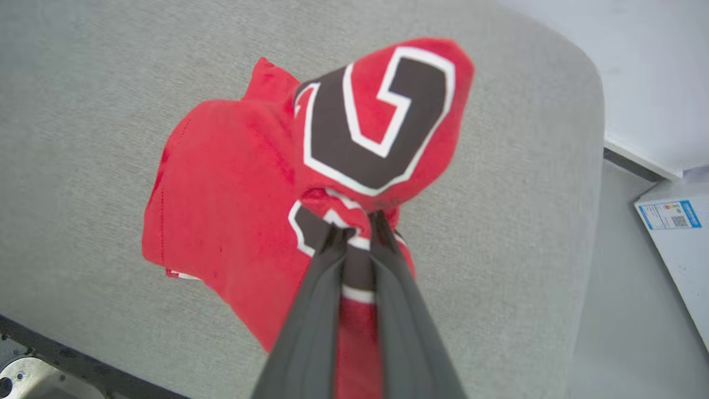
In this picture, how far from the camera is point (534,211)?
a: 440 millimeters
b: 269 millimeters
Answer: b
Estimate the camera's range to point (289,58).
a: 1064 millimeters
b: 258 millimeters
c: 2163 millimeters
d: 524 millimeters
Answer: b
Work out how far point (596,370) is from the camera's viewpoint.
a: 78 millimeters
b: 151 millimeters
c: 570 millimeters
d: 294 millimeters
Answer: c
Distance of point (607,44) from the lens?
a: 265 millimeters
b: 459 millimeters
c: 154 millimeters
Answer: b
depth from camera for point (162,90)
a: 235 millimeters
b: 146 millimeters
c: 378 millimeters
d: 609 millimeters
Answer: a
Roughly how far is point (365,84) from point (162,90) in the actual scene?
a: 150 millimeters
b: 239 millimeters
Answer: b
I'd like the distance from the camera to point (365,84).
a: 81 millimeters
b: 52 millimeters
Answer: a
